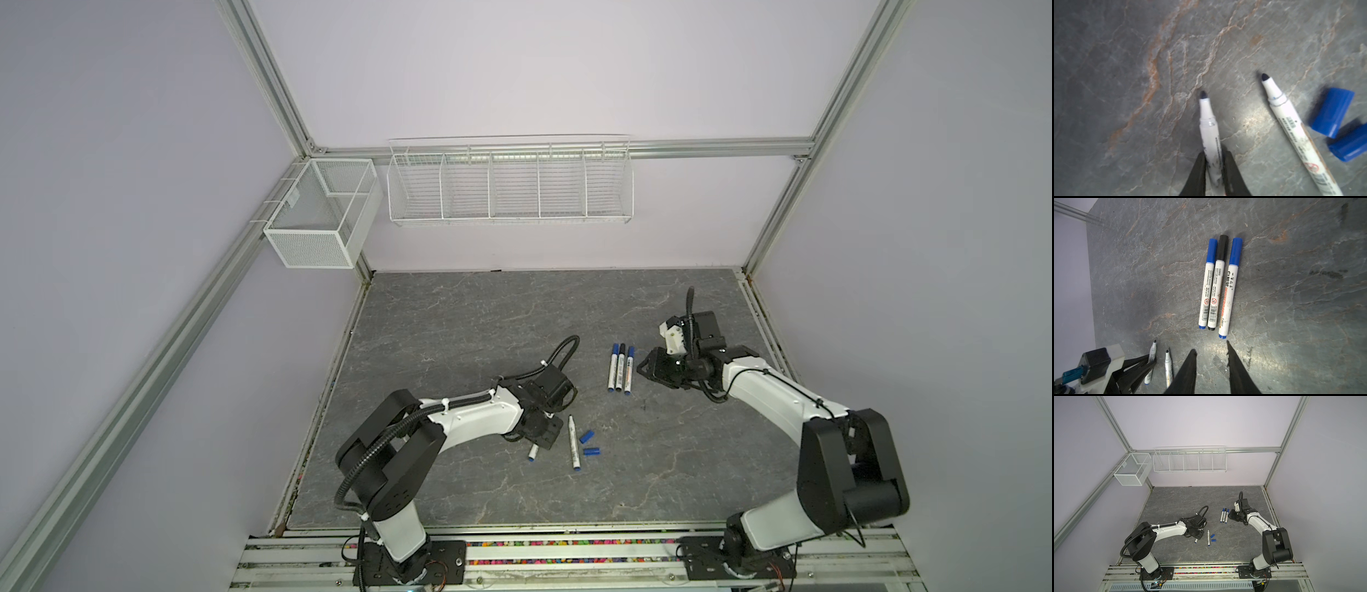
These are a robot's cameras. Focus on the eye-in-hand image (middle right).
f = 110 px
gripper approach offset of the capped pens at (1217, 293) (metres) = 0.087
